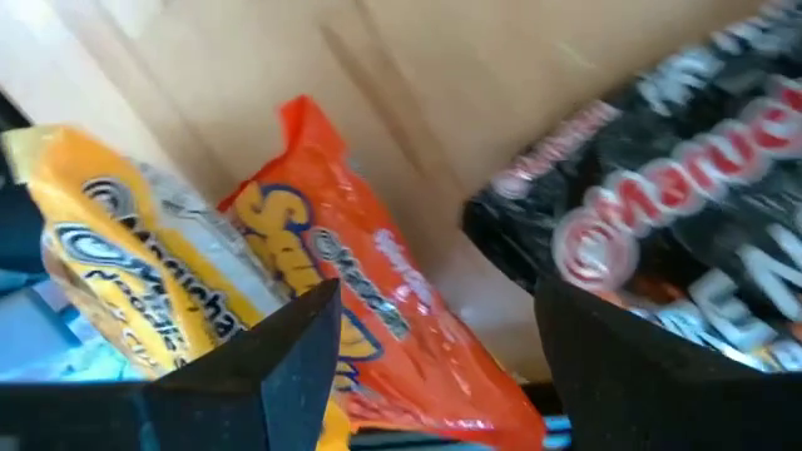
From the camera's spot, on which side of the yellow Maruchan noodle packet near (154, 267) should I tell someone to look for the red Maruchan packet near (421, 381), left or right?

Right.

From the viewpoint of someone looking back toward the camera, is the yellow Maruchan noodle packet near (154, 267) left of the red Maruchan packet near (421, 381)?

No.

